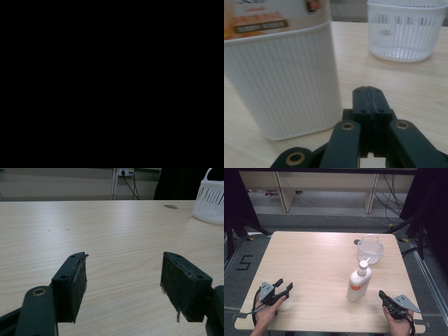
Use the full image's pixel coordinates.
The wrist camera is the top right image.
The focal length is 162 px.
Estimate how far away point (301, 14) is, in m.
0.12
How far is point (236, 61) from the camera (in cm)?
12.1
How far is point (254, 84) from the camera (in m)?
0.14
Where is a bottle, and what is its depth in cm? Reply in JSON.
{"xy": [276, 71], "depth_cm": 13.4}
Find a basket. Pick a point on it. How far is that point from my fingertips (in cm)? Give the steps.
Where the fingertips would meet: at (364, 98), depth ≈ 11.2 cm
Basket: at (405, 31), depth ≈ 26.6 cm
Forward = object depth - fingertip depth = 26.6 - 11.2 = 15.4 cm
Right of the fingertips ≈ 8.0 cm
Down from the fingertips ≈ -10.2 cm
Total distance = sqrt(forward^2 + right^2 + down^2) = sqrt(15.4^2 + 8.0^2 + (-10.2)^2) = 20.1 cm
